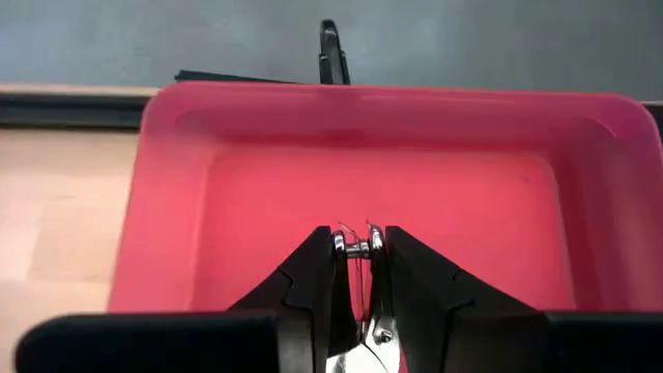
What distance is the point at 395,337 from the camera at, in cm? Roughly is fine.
10 centimetres from the camera.
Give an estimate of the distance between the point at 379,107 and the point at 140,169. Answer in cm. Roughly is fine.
~13 centimetres
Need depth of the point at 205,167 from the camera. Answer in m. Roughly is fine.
The depth is 0.21 metres.
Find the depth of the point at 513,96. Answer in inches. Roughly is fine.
Approximately 8 inches.
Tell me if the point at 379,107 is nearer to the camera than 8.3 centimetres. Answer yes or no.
no
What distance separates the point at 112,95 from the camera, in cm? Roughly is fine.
Close to 23 centimetres.
